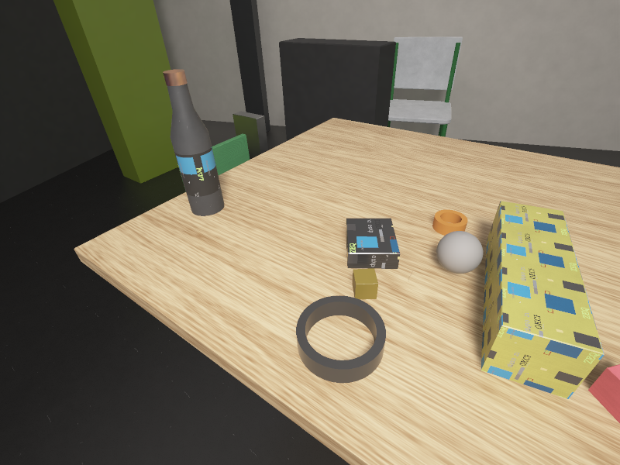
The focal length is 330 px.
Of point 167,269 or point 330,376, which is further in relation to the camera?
point 167,269

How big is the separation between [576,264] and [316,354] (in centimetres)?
29.1

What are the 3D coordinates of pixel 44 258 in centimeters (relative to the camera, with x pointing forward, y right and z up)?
(179.3, -143.1, -14.0)

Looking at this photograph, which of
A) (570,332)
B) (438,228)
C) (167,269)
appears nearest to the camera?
(570,332)

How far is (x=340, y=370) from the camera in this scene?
318 millimetres

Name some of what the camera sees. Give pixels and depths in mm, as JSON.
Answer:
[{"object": "cube", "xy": [365, 284], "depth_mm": 403}, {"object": "ball", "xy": [459, 252], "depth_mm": 417}, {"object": "bottle", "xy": [193, 149], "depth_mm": 522}]

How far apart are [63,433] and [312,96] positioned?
62.30 inches

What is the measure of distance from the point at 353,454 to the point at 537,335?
0.187 m

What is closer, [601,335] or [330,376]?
[330,376]

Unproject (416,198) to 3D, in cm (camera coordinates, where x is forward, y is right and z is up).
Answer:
(61.7, 19.8, 6.4)

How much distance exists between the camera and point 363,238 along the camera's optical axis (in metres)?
0.476

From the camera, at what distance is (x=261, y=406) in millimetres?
1106

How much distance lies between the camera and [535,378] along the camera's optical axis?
0.312 meters

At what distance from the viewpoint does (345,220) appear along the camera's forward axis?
0.565 m

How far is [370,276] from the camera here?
0.414 meters

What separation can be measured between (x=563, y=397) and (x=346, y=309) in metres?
0.220

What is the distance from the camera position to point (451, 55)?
84.14 inches

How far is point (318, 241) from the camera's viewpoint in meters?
0.521
